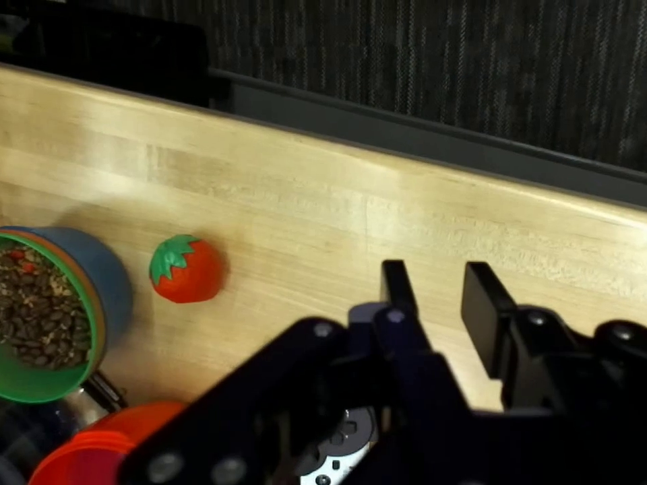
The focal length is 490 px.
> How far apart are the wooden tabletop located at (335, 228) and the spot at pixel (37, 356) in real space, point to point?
0.234 meters
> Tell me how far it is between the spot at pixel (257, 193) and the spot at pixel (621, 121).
1.114 meters
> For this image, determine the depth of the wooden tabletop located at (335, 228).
0.329 meters
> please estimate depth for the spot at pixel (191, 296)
0.327 meters
